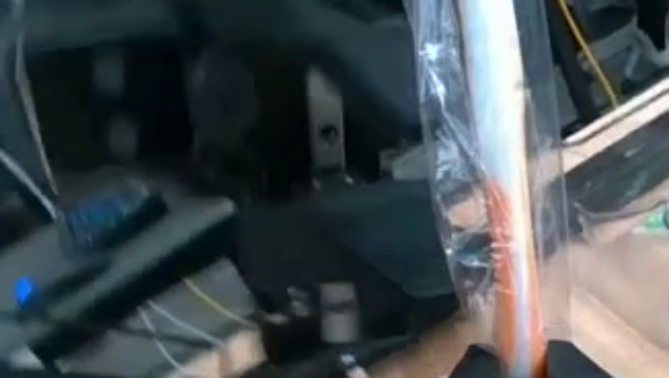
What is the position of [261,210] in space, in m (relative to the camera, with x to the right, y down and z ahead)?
(-0.020, 0.007, 0.201)

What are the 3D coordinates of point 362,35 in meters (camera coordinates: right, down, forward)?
(0.008, -0.037, 0.168)

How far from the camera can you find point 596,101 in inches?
97.61

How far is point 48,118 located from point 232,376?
16.42 inches

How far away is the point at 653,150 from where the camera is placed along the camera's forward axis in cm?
55.4

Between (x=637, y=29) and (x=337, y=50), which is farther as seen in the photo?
(x=637, y=29)

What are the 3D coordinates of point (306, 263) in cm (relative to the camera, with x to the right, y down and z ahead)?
(-0.7, 2.2, 19.4)

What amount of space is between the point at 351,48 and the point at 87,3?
76mm

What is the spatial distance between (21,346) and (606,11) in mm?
2950

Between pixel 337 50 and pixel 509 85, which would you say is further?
pixel 337 50

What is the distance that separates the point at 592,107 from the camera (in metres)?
2.488

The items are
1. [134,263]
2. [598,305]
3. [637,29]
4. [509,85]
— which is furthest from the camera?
[637,29]

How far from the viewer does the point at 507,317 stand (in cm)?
9.6

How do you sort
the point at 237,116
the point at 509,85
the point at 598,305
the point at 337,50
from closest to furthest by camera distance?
the point at 509,85
the point at 337,50
the point at 237,116
the point at 598,305

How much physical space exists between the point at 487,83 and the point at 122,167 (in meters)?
0.137

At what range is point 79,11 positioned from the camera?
0.196m

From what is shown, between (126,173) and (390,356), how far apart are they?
0.351 metres

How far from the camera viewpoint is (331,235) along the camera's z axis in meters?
0.190

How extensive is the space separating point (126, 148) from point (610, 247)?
393mm

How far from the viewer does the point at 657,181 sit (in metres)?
0.526

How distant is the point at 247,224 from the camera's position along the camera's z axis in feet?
0.659

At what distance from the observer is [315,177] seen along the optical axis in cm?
19.9
